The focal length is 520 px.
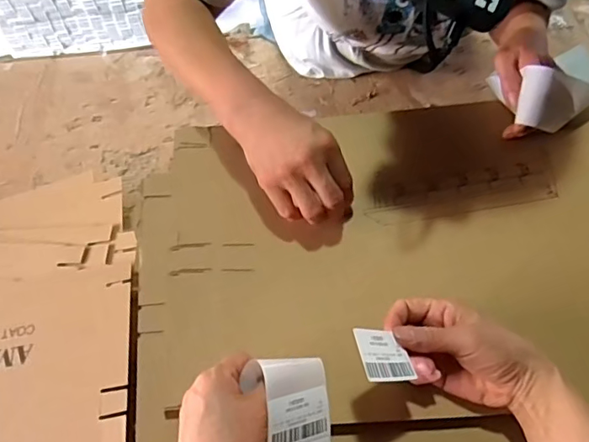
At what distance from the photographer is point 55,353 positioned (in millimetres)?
606

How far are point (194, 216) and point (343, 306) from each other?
0.581ft

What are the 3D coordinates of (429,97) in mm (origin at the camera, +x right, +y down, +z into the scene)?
(220, -202, 836)

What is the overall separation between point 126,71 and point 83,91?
3.12 inches

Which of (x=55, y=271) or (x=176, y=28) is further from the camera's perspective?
(x=55, y=271)

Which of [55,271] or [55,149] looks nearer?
[55,271]

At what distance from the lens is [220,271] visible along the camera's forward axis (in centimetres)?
50.8

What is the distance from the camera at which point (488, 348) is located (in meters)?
0.40

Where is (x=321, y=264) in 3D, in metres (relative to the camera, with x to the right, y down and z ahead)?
(0.027, 0.043, 0.515)

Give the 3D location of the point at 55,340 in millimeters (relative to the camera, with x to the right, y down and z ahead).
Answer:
(-275, 138, 614)

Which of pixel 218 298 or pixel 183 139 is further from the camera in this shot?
pixel 183 139

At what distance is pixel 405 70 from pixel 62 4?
46.19 inches

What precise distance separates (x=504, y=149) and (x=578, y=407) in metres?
0.28

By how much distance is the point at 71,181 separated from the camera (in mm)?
737

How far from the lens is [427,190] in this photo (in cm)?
54.8

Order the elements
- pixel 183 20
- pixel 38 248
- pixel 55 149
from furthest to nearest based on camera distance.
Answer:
pixel 55 149
pixel 38 248
pixel 183 20

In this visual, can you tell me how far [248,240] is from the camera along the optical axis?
52.4 centimetres

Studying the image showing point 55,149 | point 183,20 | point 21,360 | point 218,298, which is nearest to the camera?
point 218,298

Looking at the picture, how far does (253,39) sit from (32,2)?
96.8 centimetres

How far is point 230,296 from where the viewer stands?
1.633ft

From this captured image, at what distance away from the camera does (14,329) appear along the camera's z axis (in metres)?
0.63

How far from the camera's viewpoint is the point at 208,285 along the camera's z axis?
50.1 cm

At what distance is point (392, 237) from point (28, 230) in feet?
1.60
